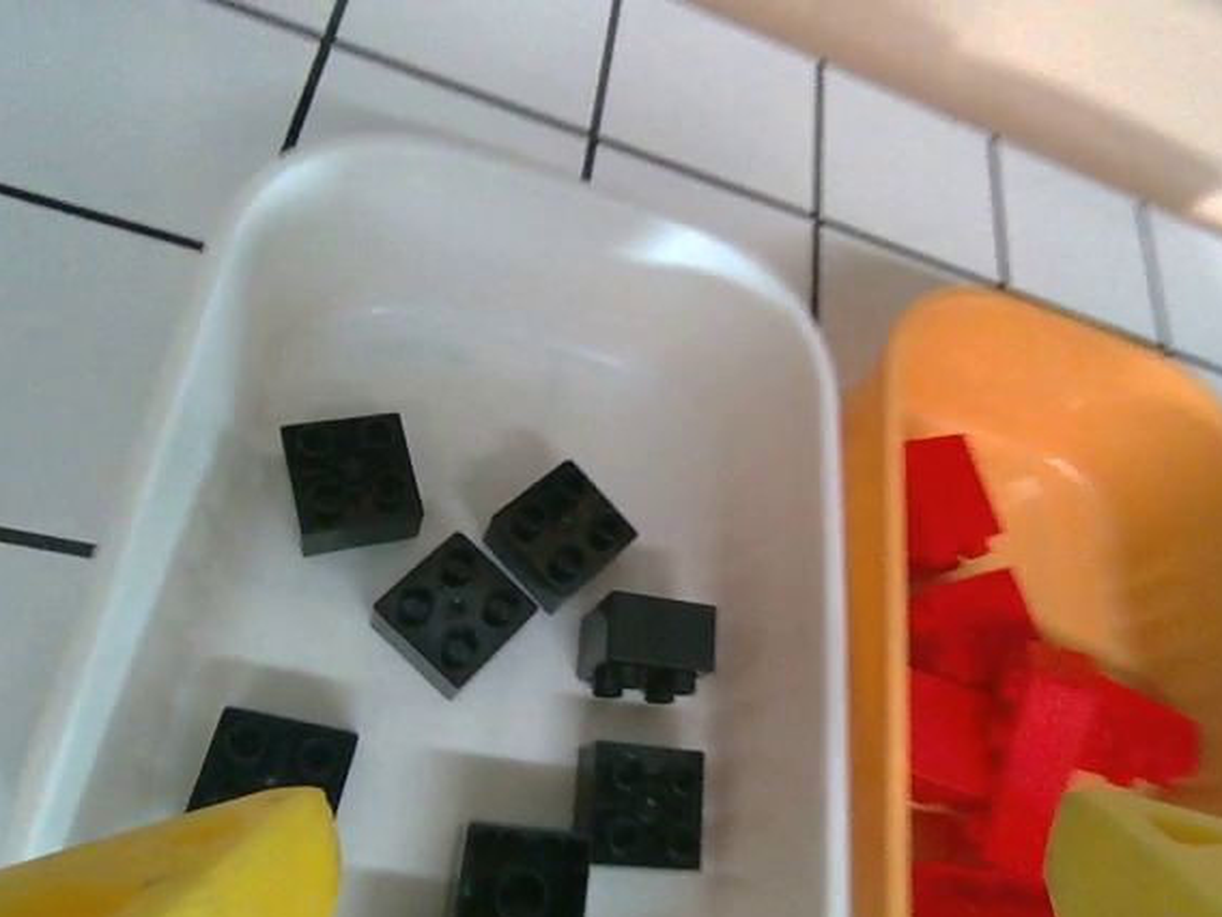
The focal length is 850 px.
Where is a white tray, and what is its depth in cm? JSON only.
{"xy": [541, 323], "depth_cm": 27.8}
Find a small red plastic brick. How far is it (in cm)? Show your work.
Pixel: (951, 522)
Edges: (943, 438), (955, 564)
Apparent span = sqrt((955 - 943)^2 + (564 - 438)^2) = 127 px
Actual span: about 4.5 cm
Distance = focal length * actual span / apparent span = 850 * 4.5 / 127 = 30.1 cm
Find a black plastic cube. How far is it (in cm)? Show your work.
Pixel: (353, 485)
Edges: (342, 420), (365, 545)
Apparent span = sqrt((365 - 342)^2 + (545 - 420)^2) = 127 px
Actual span: about 3.4 cm
Distance = focal length * actual span / apparent span = 850 * 3.4 / 127 = 22.8 cm
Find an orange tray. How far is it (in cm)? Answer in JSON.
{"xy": [1143, 543], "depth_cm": 33.6}
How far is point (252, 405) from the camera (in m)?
0.234
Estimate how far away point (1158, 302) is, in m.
0.435
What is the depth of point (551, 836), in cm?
21.0
